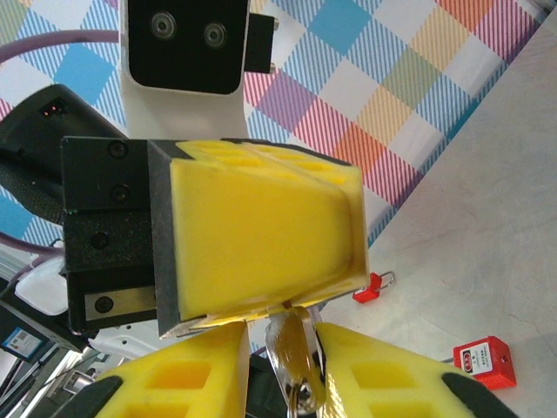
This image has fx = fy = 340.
Query: The spot at pixel column 224, row 77 closer than the spot at pixel column 506, row 296? Return a boolean.
Result: True
Query: How far from the camera would you say the spot at pixel column 478, row 374 is in m? Leave out the unit.
Result: 0.297
Query: If you stretched a string from the spot at pixel column 497, row 340 straight to the spot at pixel column 60, row 77, how long would it be in m? Leave out the unit.
Result: 0.797
Query: So which is further, the spot at pixel column 60, row 77 or the spot at pixel column 37, row 120?
Result: spot at pixel column 60, row 77
Query: Depth reading at the spot at pixel column 48, row 24 in m? Leave out the unit.
Result: 0.623
